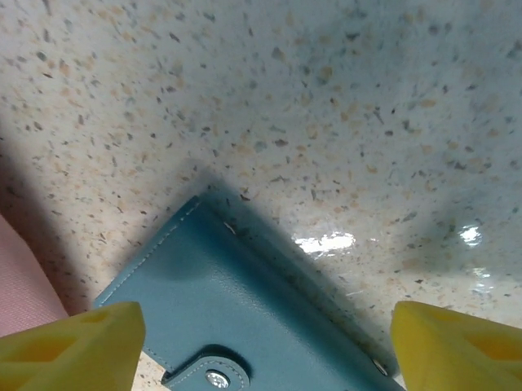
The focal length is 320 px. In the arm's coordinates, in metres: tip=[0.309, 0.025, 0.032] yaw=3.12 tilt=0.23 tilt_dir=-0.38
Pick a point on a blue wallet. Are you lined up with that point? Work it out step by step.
Blue wallet: at (231, 327)
Where the gripper would land: (274, 291)
Error right in the picture ≈ -0.015 m
Error up in the picture ≈ -0.016 m
Picture right, in the arm's axes = (cos(yaw), sin(yaw)) = (cos(3.12), sin(3.12)) = (-1.000, 0.022)
Picture up, in the arm's axes = (-sin(yaw), cos(yaw)) = (-0.022, -1.000)
Move = error right × picture right + error up × picture up = -0.015 × (-1.000, 0.022) + (-0.016) × (-0.022, -1.000) = (0.015, 0.016) m
Goal = tip + move = (0.309, 0.025) + (0.015, 0.016) = (0.324, 0.041) m
Distance to move = √(0.015² + 0.016²) = 0.022 m
Lined up (within 0.02 m)? 0.022 ≥ 0.02, so no
